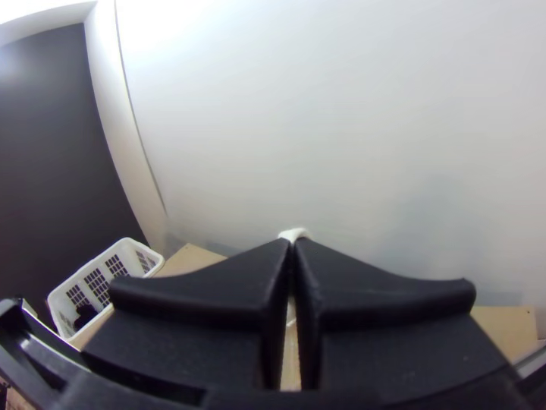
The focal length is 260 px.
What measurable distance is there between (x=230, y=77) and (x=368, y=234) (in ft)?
1.975

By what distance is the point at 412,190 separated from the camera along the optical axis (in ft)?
1.841

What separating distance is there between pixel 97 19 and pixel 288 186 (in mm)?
1484

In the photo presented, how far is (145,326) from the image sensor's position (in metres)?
0.040

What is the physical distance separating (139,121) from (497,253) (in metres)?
1.461

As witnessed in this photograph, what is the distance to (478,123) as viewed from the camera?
1.306 ft

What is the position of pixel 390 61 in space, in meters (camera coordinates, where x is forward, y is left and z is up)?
(0.442, -0.242, 0.294)

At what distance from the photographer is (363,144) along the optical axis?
0.577 metres

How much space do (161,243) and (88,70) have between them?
126.7cm

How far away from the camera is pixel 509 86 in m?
0.315

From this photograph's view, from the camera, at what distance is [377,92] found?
49.4 cm

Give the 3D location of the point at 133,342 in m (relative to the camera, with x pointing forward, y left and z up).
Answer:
(0.036, 0.024, -0.024)

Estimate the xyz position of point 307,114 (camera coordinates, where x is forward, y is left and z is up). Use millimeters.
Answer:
(617, -85, 225)

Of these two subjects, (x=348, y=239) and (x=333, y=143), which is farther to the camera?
(x=348, y=239)

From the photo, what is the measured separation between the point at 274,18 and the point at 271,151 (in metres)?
0.370

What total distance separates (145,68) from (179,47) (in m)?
0.264

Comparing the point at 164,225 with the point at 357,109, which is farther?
the point at 164,225

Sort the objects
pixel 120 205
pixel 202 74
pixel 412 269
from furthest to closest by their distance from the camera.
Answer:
1. pixel 120 205
2. pixel 202 74
3. pixel 412 269

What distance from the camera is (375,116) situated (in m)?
0.526

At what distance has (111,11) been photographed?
852 mm

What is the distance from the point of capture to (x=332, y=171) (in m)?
0.663

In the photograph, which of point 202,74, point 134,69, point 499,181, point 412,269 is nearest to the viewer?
point 499,181

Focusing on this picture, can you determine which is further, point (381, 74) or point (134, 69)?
point (134, 69)
